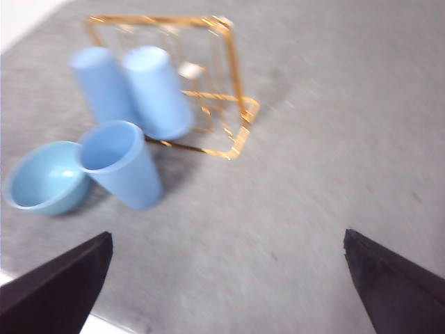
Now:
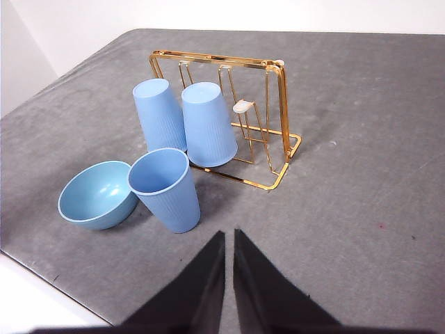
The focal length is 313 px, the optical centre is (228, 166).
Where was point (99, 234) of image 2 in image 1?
[56, 220]
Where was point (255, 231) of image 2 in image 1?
[219, 199]
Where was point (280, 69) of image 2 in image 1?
[228, 28]
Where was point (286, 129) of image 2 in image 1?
[240, 92]
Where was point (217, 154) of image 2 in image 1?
[171, 125]
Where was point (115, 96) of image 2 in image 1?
[56, 72]
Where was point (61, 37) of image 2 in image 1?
out of view
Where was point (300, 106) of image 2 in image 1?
[255, 69]
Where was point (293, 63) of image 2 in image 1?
[244, 24]
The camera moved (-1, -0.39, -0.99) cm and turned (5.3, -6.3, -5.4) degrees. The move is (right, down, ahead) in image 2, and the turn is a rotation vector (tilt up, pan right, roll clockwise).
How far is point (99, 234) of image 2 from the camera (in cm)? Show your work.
Match in image 1: (56, 220)
Lens distortion: small
With the camera's turn undone = (56, 220) rotated by (-5.3, 6.3, 5.4) degrees = (90, 232)
Disparity in x = 90 - 99 = -9 px, too small to triangulate
Depth ~ 48.9 cm
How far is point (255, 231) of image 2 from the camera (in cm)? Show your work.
Match in image 1: (219, 199)
Lens distortion: small
With the camera's turn undone = (219, 199) rotated by (-5.3, 6.3, 5.4) degrees = (249, 229)
Disparity in x = 249 - 255 = -6 px, too small to triangulate
Depth ~ 43.5 cm
